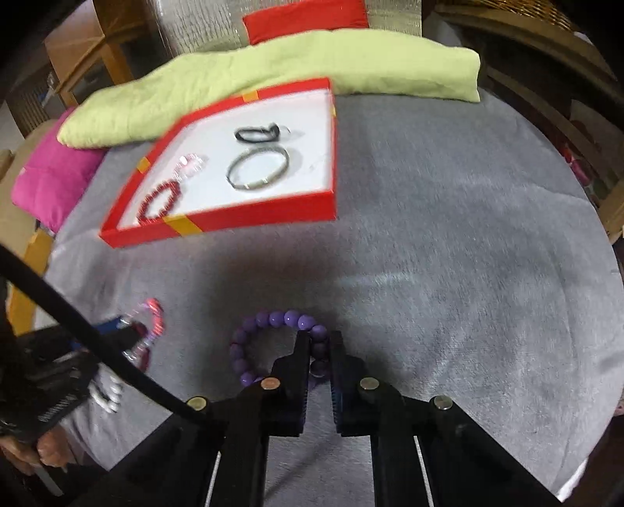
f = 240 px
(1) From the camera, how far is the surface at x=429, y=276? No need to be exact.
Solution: 14 cm
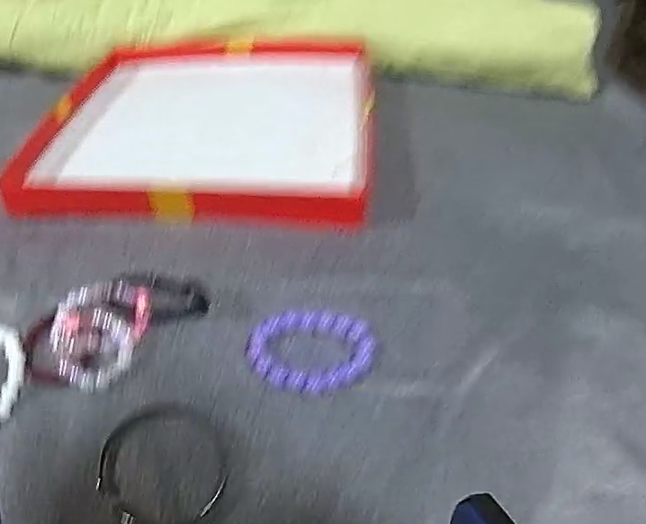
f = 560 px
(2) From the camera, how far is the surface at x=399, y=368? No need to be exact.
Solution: 28 cm
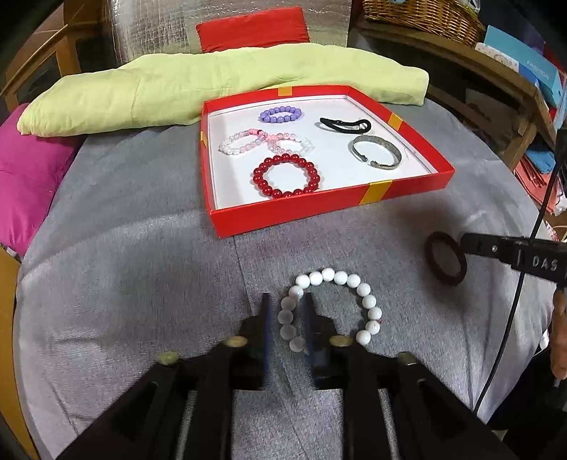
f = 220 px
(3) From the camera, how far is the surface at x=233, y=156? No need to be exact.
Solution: 23 cm
